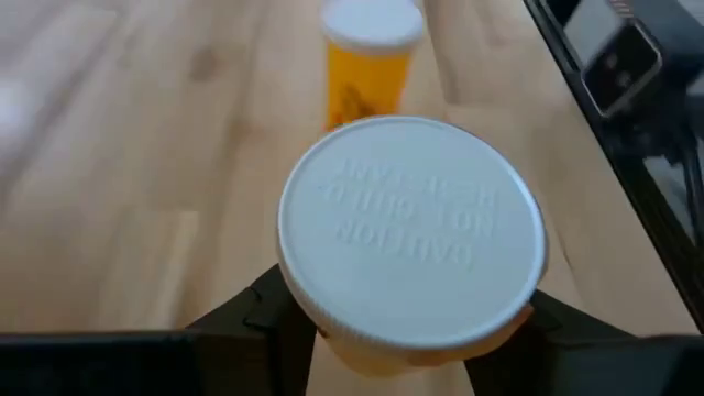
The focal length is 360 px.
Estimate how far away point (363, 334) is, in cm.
5.4
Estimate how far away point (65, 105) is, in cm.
20.3
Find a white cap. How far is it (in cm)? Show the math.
Position in the image: (411, 231)
Edge pixels: (278, 233), (543, 233)
Size in pixels = 543 - 278 = 265 px
Real size ≈ 4.7 cm
Distance from the camera = focal length * real size / size in pixels = 360 * 4.7 / 265 = 6.4 cm
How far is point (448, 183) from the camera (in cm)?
6.9
